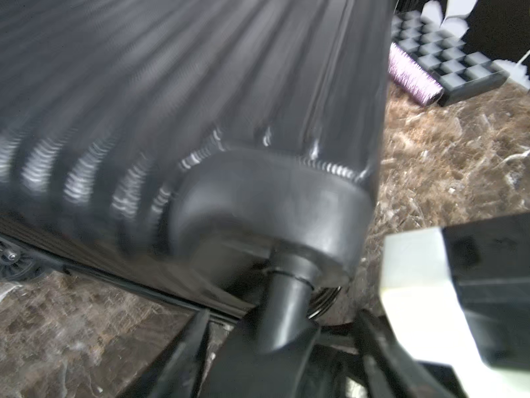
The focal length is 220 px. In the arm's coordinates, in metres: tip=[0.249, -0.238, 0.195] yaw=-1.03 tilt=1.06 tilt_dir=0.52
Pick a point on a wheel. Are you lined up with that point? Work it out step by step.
Wheel: at (18, 271)
Going straight down, the gripper lands at: (280, 320)
Offset right in the image ≈ -0.304 m
Offset up in the image ≈ 0.066 m
Image right, in the arm's axes = (cos(yaw), sin(yaw)) = (cos(-1.03), sin(-1.03)) = (0.515, -0.857)
Image up, in the arm's axes = (-sin(yaw), cos(yaw)) = (0.857, 0.515)
Move = offset right × image right + offset up × image up = -0.304 × (0.515, -0.857) + 0.066 × (0.857, 0.515) = (-0.100, 0.295) m
New position = tip + move = (0.249, -0.238) + (-0.100, 0.295) = (0.149, 0.057) m
Distance to move = √((-0.100)² + 0.295²) = 0.311 m
Lined up (within 0.02 m)? 0.311 ≥ 0.02, so no
